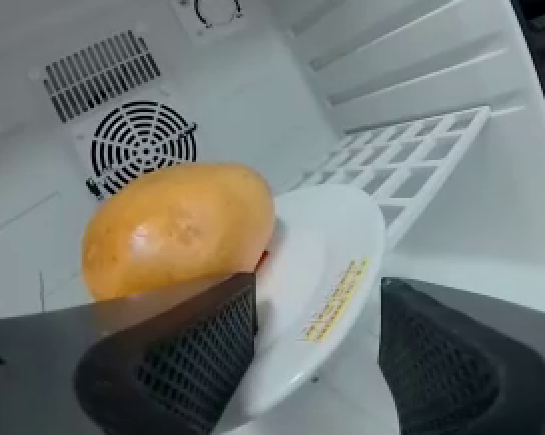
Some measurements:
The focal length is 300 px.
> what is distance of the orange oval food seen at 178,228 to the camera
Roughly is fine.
The camera is 11cm from the orange oval food seen at 178,228.
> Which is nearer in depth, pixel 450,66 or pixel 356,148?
I'd say pixel 450,66.
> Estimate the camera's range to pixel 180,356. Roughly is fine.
It's 7cm away.
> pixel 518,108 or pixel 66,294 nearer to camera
Pixel 518,108 is the nearer one.
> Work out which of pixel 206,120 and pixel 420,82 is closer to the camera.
The nearer one is pixel 420,82.
